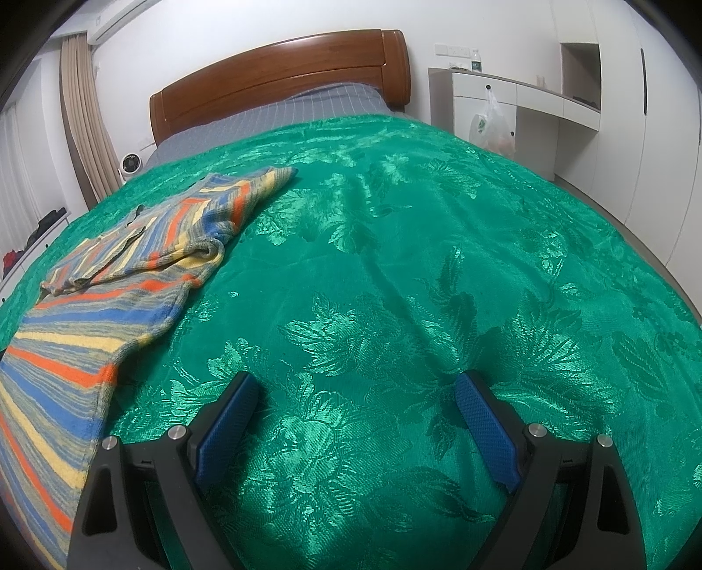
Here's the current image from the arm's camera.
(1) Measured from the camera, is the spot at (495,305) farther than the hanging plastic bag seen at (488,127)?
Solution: nope
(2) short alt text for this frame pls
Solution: Gripper over a bed with a striped garment
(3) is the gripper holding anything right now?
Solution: No, it's open and empty.
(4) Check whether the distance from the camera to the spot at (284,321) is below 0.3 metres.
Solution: yep
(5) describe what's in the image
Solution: A two-fingered gripper with blue pads faces a bed with a shiny green leaf-patterned cover and a striped knit garment on it, with a wooden headboard and white cabinets behind.
